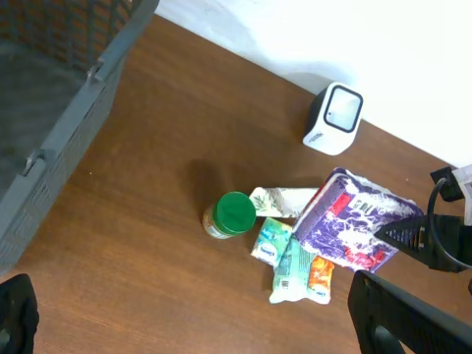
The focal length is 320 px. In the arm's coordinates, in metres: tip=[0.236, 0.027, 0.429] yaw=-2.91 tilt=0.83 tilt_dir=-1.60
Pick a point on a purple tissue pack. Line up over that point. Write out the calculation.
Purple tissue pack: at (354, 206)
Going straight down, the gripper lands at: (117, 290)
Error right in the image ~ 0.305 m
Error up in the image ~ 0.112 m
Image right, in the arm's axes = (cos(yaw), sin(yaw)) = (cos(-2.91), sin(-2.91)) = (-0.973, -0.230)
Image up, in the arm's axes = (-sin(yaw), cos(yaw)) = (0.230, -0.973)
Move = error right * image right + error up * image up = 0.305 * (-0.973, -0.230) + 0.112 * (0.230, -0.973) = (-0.271, -0.179) m
Target = tip + move = (0.236, 0.027) + (-0.271, -0.179) = (-0.035, -0.152) m
Length of the move = sqrt((-0.271)**2 + (-0.179)**2) = 0.325 m
Lined up before moving (within 0.02 m)? 0.325 >= 0.02, so no
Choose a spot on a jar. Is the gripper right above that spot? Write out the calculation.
Jar: at (229, 215)
Going straight down, the gripper lands at: (117, 290)
Error right in the image ~ 0.157 m
Error up in the image ~ 0.112 m
Image right, in the arm's axes = (cos(yaw), sin(yaw)) = (cos(-2.91), sin(-2.91)) = (-0.973, -0.230)
Image up, in the arm's axes = (-sin(yaw), cos(yaw)) = (0.230, -0.973)
Move = error right * image right + error up * image up = 0.157 * (-0.973, -0.230) + 0.112 * (0.230, -0.973) = (-0.127, -0.145) m
Target = tip + move = (0.236, 0.027) + (-0.127, -0.145) = (0.109, -0.118) m
Length of the move = sqrt((-0.127)**2 + (-0.145)**2) = 0.193 m
Lined up (within 0.02 m)? 0.193 >= 0.02, so no
